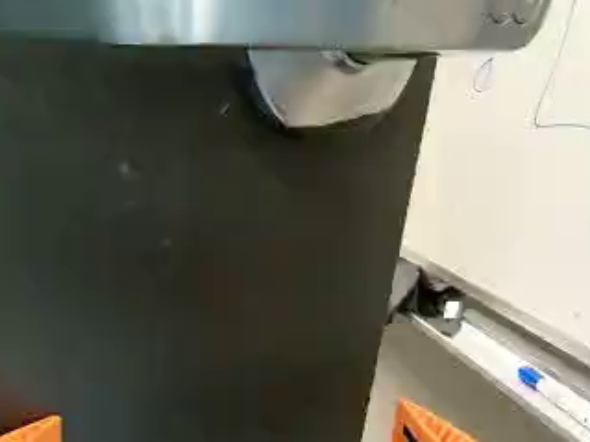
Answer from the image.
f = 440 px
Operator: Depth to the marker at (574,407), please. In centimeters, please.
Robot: 49.5
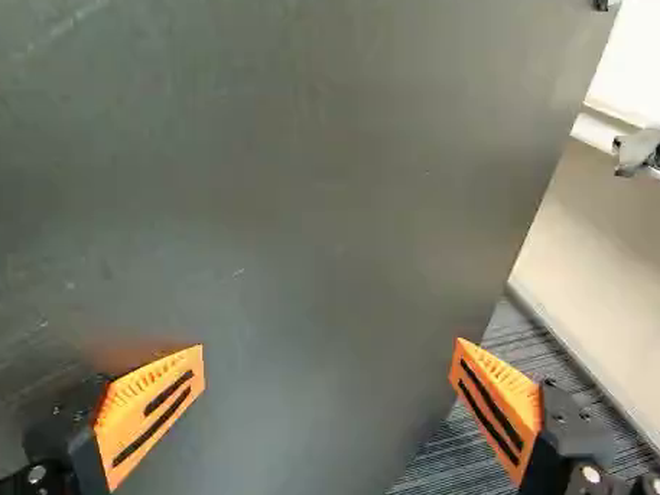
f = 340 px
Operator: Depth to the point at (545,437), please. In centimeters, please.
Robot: 11.3
